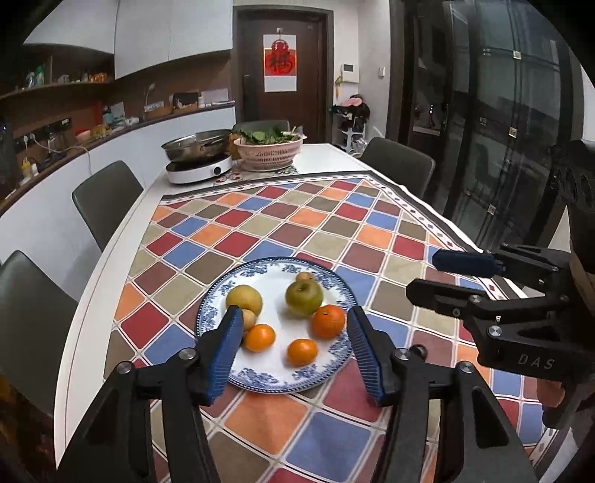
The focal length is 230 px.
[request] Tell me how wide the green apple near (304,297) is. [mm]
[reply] 46
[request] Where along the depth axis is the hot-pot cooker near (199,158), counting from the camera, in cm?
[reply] 66.1
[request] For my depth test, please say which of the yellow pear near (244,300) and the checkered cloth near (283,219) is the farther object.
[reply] checkered cloth
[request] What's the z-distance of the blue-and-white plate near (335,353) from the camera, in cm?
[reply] 24.5
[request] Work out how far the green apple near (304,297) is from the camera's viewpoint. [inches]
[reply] 10.8
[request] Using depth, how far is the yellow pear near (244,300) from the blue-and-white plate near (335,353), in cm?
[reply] 12.6
